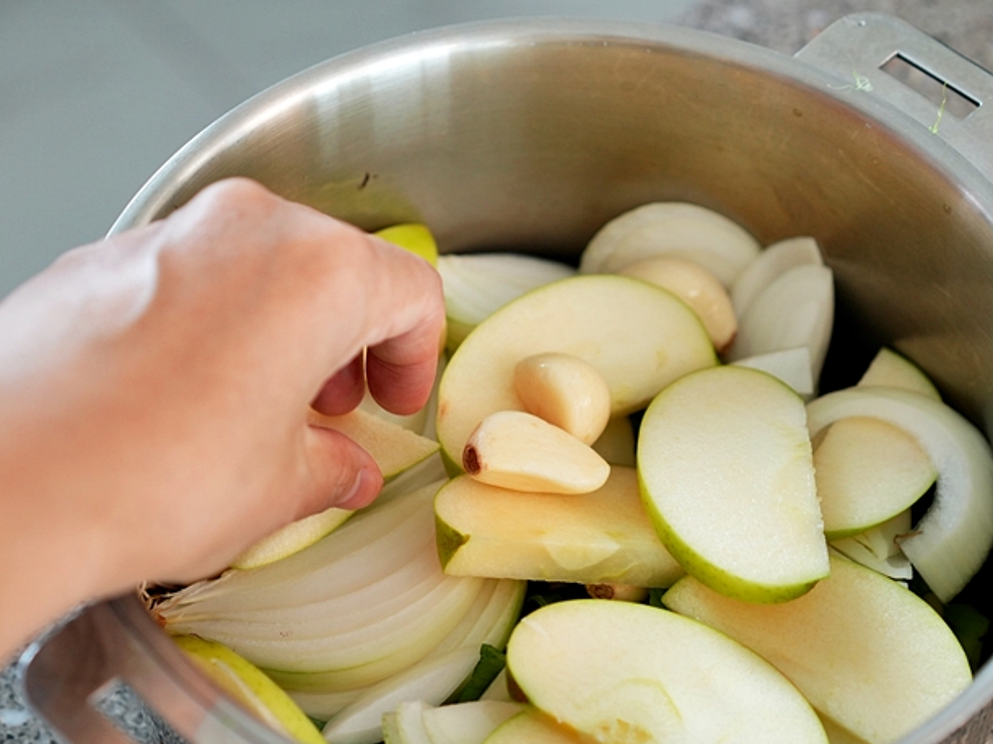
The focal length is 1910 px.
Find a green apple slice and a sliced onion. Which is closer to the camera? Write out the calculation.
Green apple slice: at (668, 700), depth ≈ 37.8 cm
Sliced onion: at (956, 481), depth ≈ 43.3 cm
Depths: 37.8 < 43.3
Closer to the camera: green apple slice
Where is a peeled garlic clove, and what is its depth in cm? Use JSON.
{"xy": [531, 456], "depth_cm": 40.3}
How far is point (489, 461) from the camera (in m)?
0.40
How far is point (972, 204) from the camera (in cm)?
42.0
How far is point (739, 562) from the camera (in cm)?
39.7
